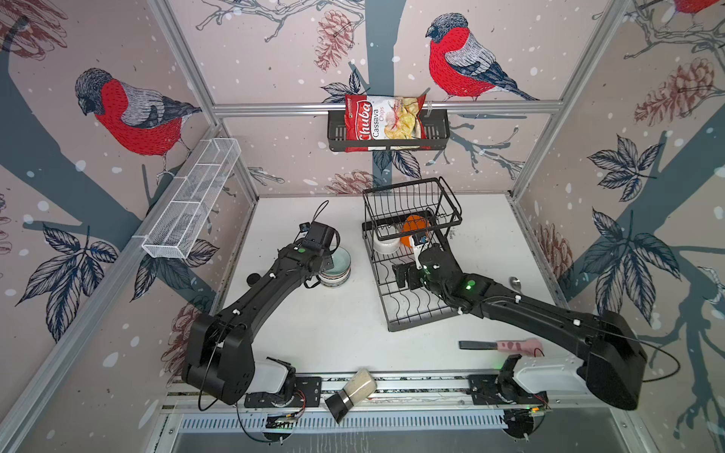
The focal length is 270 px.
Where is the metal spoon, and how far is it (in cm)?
(515, 282), 94.1 cm
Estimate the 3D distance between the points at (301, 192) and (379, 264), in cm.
53.1
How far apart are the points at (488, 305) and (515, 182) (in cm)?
86.4
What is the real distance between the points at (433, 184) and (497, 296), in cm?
46.5
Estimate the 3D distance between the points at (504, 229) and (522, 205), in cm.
23.6
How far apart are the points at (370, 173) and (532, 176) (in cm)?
68.1
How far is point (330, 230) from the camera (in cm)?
69.4
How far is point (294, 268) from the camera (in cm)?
56.4
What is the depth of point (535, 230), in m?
1.144
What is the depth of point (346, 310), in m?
0.894
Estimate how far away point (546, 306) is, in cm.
49.8
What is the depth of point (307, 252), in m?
0.609
